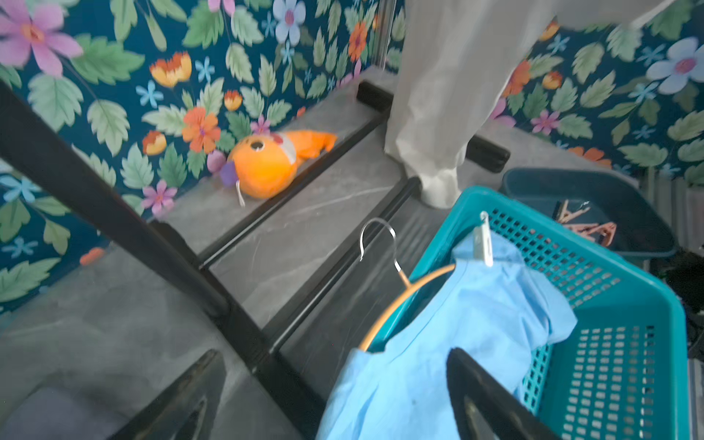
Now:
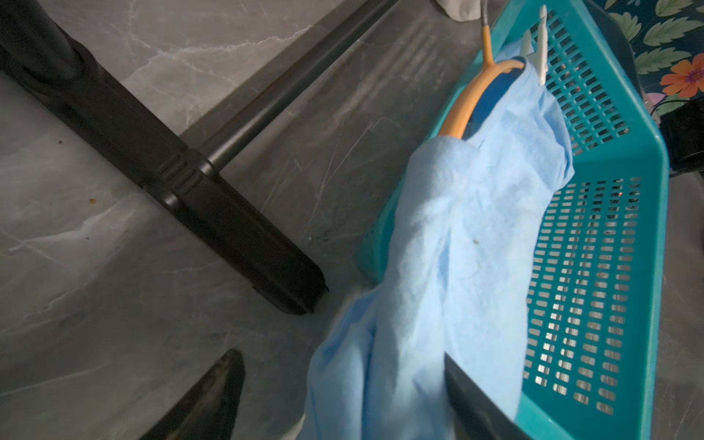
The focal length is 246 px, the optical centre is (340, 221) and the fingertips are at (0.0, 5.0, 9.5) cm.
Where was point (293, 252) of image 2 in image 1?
[314, 403]
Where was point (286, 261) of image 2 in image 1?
[309, 410]
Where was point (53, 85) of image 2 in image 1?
[217, 318]
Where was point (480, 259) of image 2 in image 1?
[413, 416]
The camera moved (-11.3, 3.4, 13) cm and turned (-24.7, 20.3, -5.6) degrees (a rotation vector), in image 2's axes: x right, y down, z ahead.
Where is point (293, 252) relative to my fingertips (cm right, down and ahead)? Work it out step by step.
Same point in image 1: (314, 403)
Lens distortion: small
With the camera's turn undone = (314, 403) rotated by (24.7, -20.3, 5.6) degrees = (220, 275)
Shift in x = 220 − 293 = -73 px
Pixels from centre = 220 − 340 = -120 px
Depth = (focal length × move right − pixels from centre × move ahead) / shift = (246 × (-11.3) − (-120) × 13) / (-73) = (-2779.8 − (-1560)) / (-73) = -1219.8 / (-73) = 16.7 cm
Right of the camera ≈ -3.1 cm
Down from the camera ≈ 1.9 cm
From the fingertips = (right, down, depth) − fingertips = (-3.1, 1.9, 16.7) − (0.0, 5.0, 9.5) = (-3.1, -3.1, 7.2) cm
Is that point where the fingertips would close? no
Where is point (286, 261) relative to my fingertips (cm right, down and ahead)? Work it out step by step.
Same point in image 1: (309, 410)
Lens distortion: small
With the camera's turn undone = (309, 410) rotated by (24.7, -20.3, 5.6) degrees = (215, 281)
Shift in x = 215 − 286 = -71 px
Pixels from centre = 215 − 340 = -125 px
Depth = (focal length × move right − pixels from centre × move ahead) / shift = (246 × (-11.3) − (-125) × 13) / (-71) = (-2779.8 − (-1625)) / (-71) = -1154.8 / (-71) = 16.3 cm
Right of the camera ≈ -3.6 cm
Down from the camera ≈ 2.5 cm
From the fingertips = (right, down, depth) − fingertips = (-3.6, 2.5, 16.3) − (0.0, 5.0, 9.5) = (-3.6, -2.5, 6.8) cm
Is that point where the fingertips would close? no
